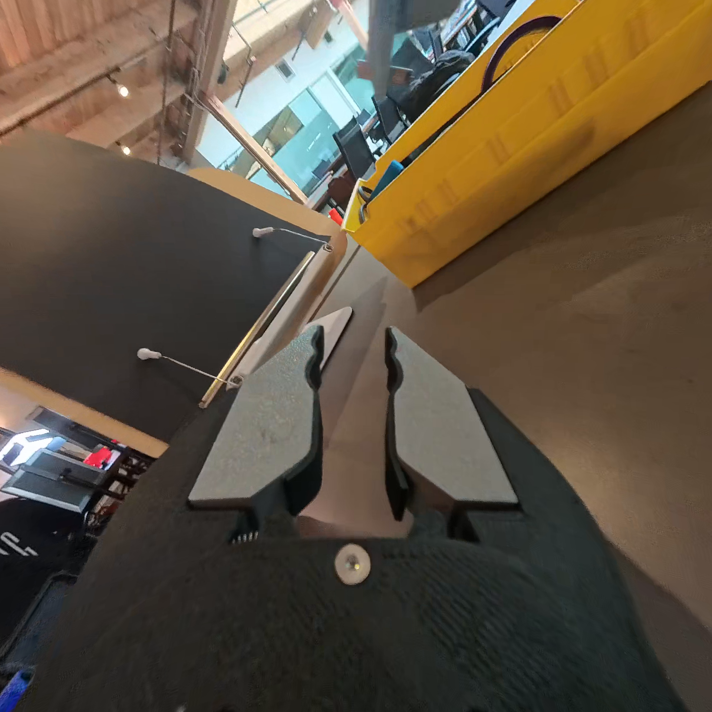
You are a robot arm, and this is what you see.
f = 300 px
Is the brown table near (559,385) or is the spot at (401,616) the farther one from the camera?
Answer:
the brown table near (559,385)
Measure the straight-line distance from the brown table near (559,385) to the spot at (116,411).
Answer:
314 millimeters
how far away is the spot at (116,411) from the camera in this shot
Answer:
242 millimeters
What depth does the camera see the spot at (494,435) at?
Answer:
78 millimeters
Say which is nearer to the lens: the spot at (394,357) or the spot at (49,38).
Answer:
the spot at (394,357)
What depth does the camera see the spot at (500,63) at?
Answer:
340 millimeters
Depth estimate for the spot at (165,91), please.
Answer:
4666 millimeters
